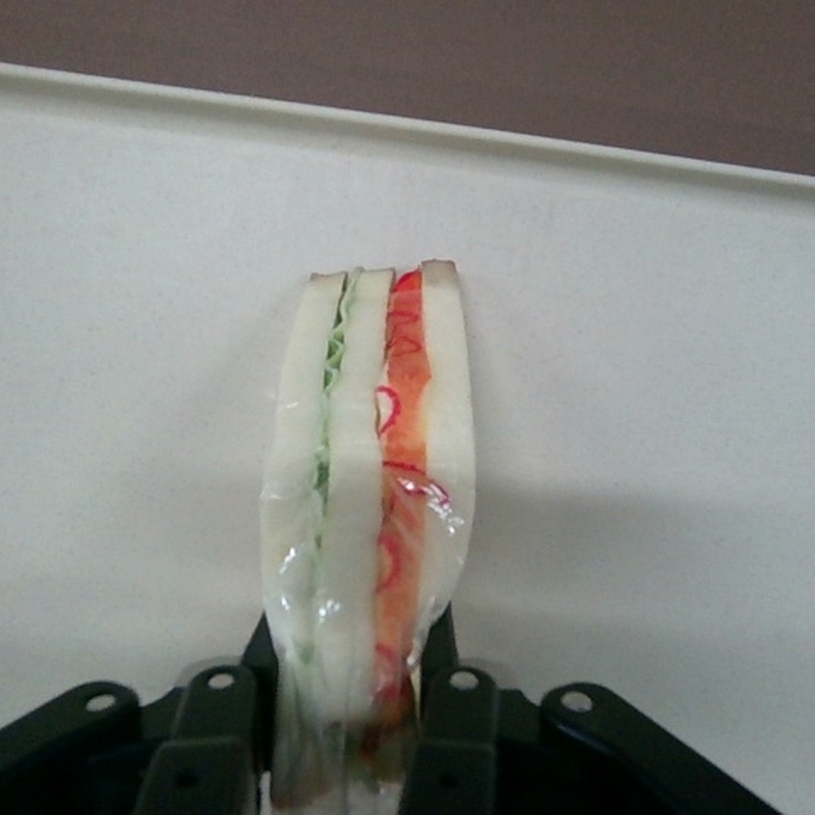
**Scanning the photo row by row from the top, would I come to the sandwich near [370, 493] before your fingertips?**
Yes.

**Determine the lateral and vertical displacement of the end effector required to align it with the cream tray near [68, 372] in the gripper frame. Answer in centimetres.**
It's 9.6cm left and 5.8cm up.

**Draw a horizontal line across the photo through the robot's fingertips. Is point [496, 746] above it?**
No.

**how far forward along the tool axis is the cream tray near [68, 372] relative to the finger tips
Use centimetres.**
5.5cm from the fingertips.

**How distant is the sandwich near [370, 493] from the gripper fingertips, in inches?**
approx 1.8in

